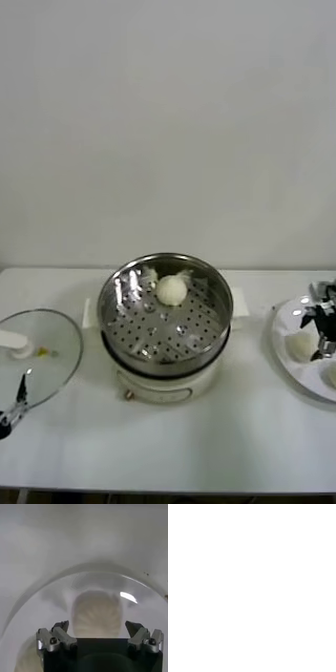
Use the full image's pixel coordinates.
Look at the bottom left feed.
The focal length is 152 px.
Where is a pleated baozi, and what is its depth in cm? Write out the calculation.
Position in the image: (97, 614)
Edge pixels: (72, 614), (122, 614)
Apparent size = 122 - 72 = 50 px
True size ≈ 8.7 cm
Depth = focal length · true size / apparent size = 152 · 8.7 / 50 = 26.4 cm
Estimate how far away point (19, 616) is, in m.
0.232
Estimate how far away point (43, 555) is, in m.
0.266
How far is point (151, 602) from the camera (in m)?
0.264
